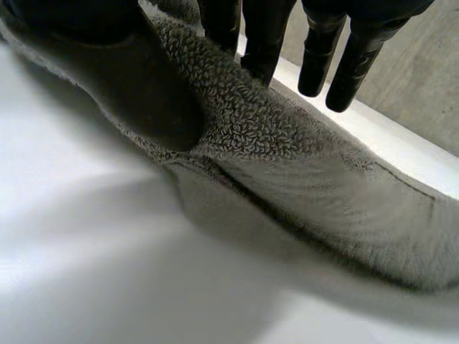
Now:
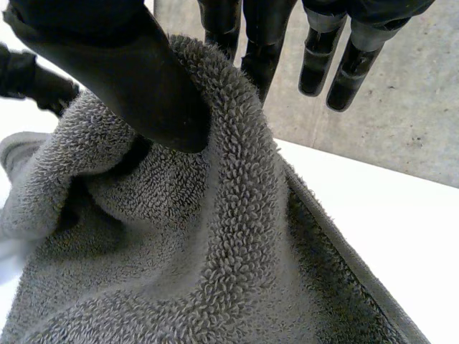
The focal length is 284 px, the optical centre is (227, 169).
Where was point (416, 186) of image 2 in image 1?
out of view
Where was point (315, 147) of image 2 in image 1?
[379, 109]
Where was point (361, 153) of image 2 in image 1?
[432, 131]
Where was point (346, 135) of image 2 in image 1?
[424, 104]
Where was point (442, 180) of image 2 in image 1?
out of view
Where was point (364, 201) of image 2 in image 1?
[425, 177]
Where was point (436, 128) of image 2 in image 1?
out of view
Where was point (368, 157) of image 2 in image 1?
[439, 137]
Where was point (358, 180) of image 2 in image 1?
[421, 155]
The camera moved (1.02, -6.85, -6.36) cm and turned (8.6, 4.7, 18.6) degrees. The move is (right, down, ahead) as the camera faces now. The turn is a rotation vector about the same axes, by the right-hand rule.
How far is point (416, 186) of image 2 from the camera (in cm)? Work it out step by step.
Match in image 1: out of view, so can't triangulate
Depth by eye ≈ 54.0 cm
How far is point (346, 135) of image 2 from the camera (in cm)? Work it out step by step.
Match in image 1: (424, 104)
Lens distortion: small
Corrected for the turn = (424, 104) rotated by (-8.6, -4.7, -18.6) degrees = (364, 98)
Shift in y = 98 - 135 = -37 px
Pixels from centre = 98 - 169 = -71 px
Depth = (focal length × move down - pixels from centre × move ahead) / shift = (284 × (-6.85) - (-71) × (-6.36)) / (-37) = (-1945.4 - 451.56) / (-37) = -2396.96 / (-37) = 64.8 cm
